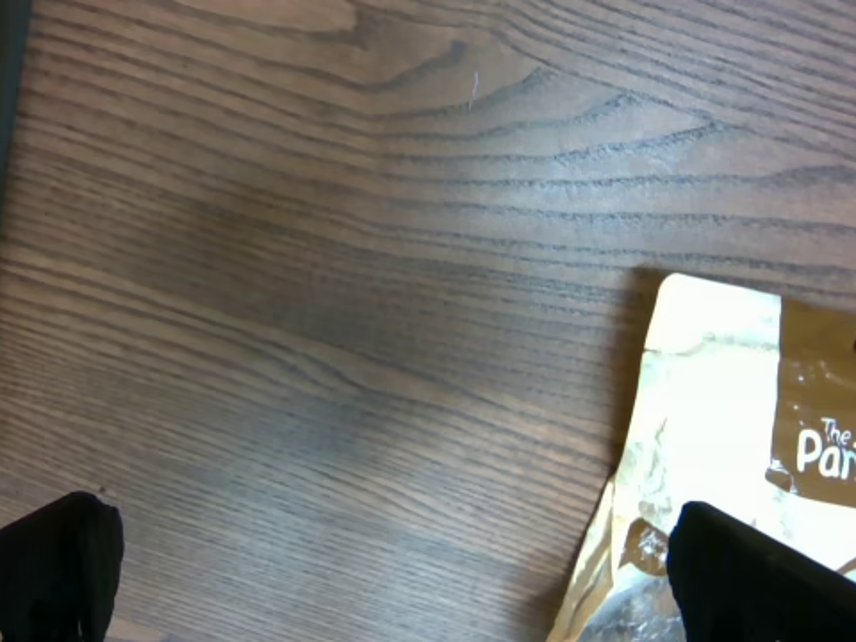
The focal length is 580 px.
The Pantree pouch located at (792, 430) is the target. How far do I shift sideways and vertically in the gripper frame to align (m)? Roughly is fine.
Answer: Right 0.13 metres, down 0.04 metres.
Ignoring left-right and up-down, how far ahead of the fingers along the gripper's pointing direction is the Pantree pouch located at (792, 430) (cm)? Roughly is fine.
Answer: 9 centimetres.
